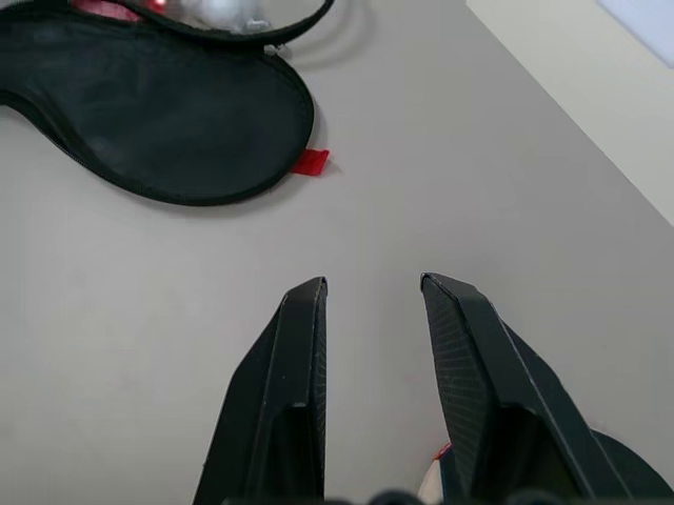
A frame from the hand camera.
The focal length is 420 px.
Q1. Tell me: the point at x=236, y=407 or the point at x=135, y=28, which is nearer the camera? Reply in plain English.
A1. Comparing the point at x=236, y=407 with the point at x=135, y=28, the nearer to the camera is the point at x=236, y=407.

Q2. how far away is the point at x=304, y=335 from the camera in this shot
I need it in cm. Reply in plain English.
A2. The point at x=304, y=335 sits 7.3 centimeters from the camera.

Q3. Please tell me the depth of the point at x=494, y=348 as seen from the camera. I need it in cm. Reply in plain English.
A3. From the viewpoint of this photo, the point at x=494, y=348 is 6.8 centimeters away.

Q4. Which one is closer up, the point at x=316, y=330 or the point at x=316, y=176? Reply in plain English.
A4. Measured from the camera, the closer of the point at x=316, y=330 and the point at x=316, y=176 is the point at x=316, y=330.

